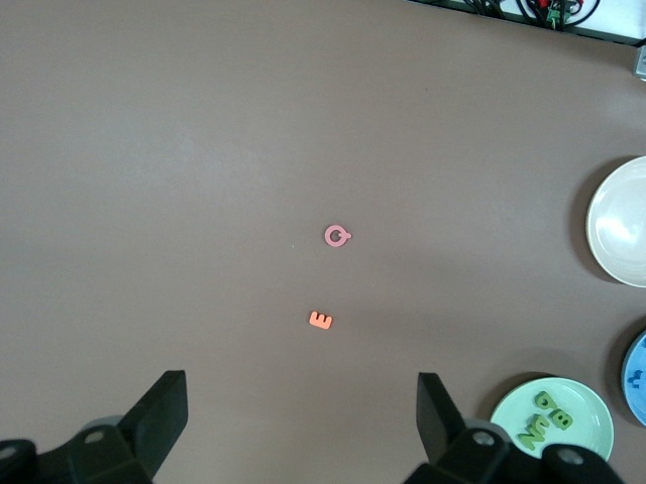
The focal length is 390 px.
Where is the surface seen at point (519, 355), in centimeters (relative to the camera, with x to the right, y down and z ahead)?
(30.7, 17.4, 61.7)

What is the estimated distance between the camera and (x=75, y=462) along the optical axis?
3.72 inches

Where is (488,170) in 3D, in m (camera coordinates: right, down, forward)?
(0.244, -0.114, 0.589)

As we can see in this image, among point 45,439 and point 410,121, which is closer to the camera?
point 410,121

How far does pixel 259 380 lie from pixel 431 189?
0.399 meters

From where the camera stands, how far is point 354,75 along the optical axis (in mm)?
572

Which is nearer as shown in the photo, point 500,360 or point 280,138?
point 280,138

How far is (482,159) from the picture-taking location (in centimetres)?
58.7

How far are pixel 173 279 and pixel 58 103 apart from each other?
1.013 ft

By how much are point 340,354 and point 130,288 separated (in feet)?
1.118

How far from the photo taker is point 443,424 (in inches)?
4.55

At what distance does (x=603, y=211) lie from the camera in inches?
23.11

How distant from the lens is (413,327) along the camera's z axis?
611 millimetres

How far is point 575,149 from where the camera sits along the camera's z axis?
0.586m

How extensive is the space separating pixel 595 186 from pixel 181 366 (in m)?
0.699

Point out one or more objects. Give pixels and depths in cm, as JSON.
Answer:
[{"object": "green plate", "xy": [591, 436], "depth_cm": 62.0}]

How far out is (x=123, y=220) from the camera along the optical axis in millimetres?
590
